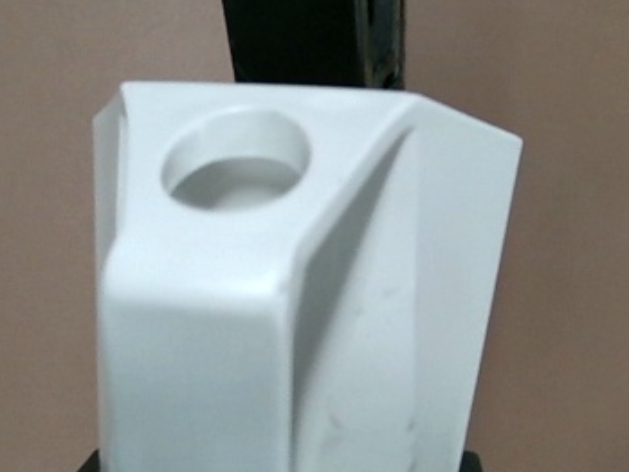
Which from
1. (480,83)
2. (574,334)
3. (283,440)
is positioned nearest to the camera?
(283,440)

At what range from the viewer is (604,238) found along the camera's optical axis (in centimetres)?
56.6

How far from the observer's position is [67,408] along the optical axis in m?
0.486

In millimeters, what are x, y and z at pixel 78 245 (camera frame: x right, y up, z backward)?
(-172, -7, -511)

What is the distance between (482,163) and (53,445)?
0.442m

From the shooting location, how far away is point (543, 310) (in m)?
0.545

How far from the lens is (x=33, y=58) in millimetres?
538

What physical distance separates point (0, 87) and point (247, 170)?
1.611ft

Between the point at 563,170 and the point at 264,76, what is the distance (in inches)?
18.02

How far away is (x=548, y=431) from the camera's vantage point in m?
0.524

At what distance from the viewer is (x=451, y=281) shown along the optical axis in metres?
0.122

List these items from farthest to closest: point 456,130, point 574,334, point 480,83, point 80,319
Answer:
point 480,83
point 574,334
point 80,319
point 456,130

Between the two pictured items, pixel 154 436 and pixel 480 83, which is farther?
pixel 480 83

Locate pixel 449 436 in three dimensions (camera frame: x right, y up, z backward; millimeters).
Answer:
(25, -38, -130)

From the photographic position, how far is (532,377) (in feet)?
1.744

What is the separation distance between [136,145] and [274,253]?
29 millimetres

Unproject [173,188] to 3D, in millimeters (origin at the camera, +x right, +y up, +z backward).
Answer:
(-20, 7, -100)

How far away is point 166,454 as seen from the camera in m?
0.090

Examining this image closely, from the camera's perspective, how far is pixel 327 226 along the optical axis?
93 mm

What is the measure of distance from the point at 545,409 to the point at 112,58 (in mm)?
430

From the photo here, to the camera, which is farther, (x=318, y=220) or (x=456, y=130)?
(x=456, y=130)

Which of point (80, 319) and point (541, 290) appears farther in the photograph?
point (541, 290)

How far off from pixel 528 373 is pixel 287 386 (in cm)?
48.3
